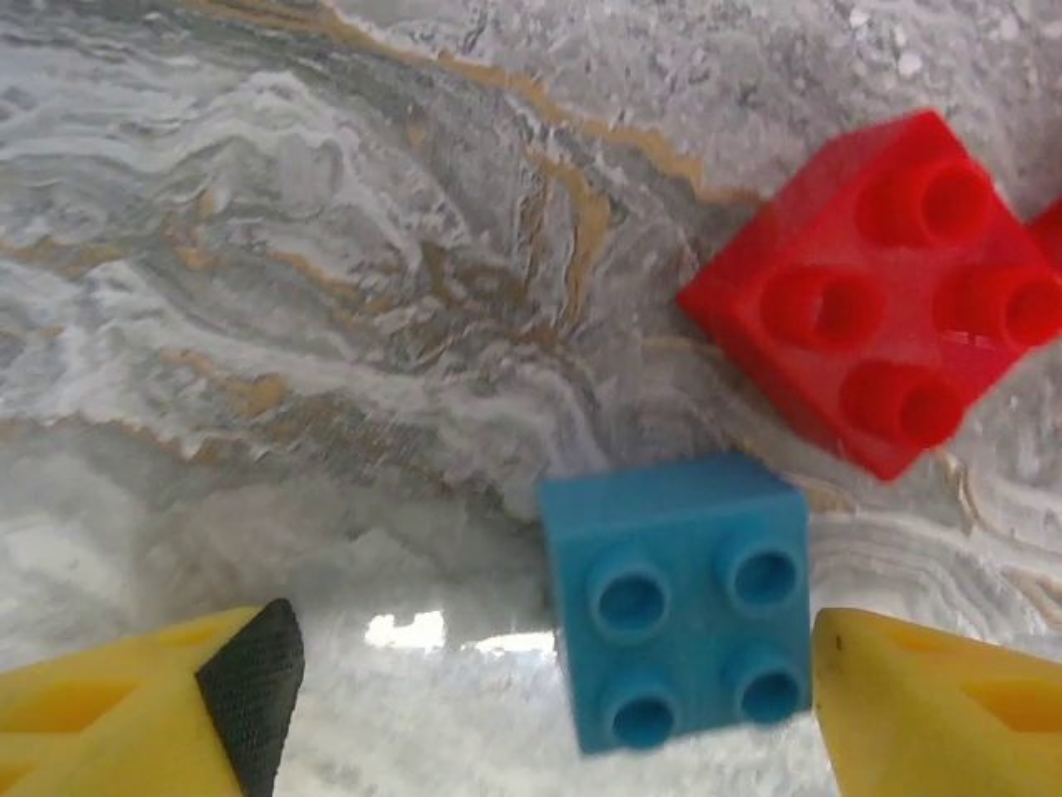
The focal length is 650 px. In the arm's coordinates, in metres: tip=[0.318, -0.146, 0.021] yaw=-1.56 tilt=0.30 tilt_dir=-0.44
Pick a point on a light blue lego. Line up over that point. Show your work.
Light blue lego: at (681, 560)
Going straight down, the gripper lands at: (548, 644)
Gap right in the image ≈ 0.015 m
Gap up in the image ≈ 0.018 m
Image right, in the arm's axes = (cos(yaw), sin(yaw)) = (cos(-1.56), sin(-1.56)) = (0.011, -1.000)
Image up, in the arm's axes = (-sin(yaw), cos(yaw)) = (1.000, 0.011)
Move = gap right * image right + gap up * image up = 0.015 * (0.011, -1.000) + 0.018 * (1.000, 0.011) = (0.018, -0.015) m
Goal = tip + move = (0.318, -0.146) + (0.018, -0.015) = (0.336, -0.161) m
Length of the move = sqrt(0.018^2 + (-0.015)^2) = 0.023 m
Lined up already (within 0.02 m)? 0.023 >= 0.02, so no
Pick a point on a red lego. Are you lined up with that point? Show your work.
Red lego: at (886, 289)
Going straight down, the gripper lands at: (548, 644)
Gap right in the image ≈ 0.038 m
Gap up in the image ≈ 0.050 m
Image right, in the arm's axes = (cos(yaw), sin(yaw)) = (cos(-1.56), sin(-1.56)) = (0.011, -1.000)
Image up, in the arm's axes = (-sin(yaw), cos(yaw)) = (1.000, 0.011)
Move = gap right * image right + gap up * image up = 0.038 * (0.011, -1.000) + 0.050 * (1.000, 0.011) = (0.050, -0.037) m
Goal = tip + move = (0.318, -0.146) + (0.050, -0.037) = (0.368, -0.183) m
Length of the move = sqrt(0.050^2 + (-0.037)^2) = 0.062 m
Lined up (within 0.02 m)? 0.062 >= 0.02, so no
